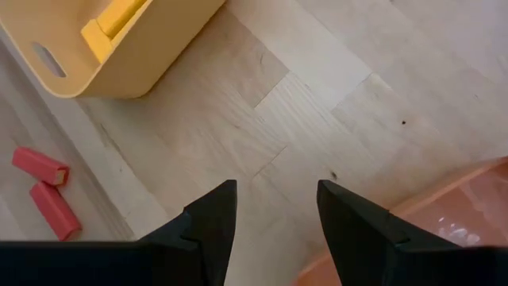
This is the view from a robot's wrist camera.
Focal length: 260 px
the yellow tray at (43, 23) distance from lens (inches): 9.8
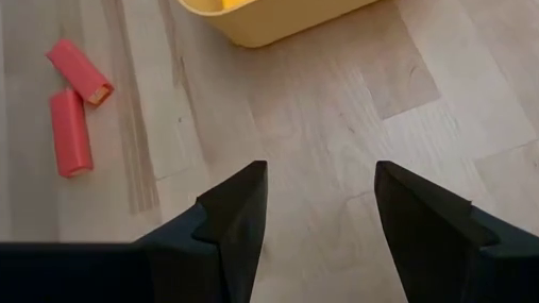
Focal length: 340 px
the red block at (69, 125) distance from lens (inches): 11.5
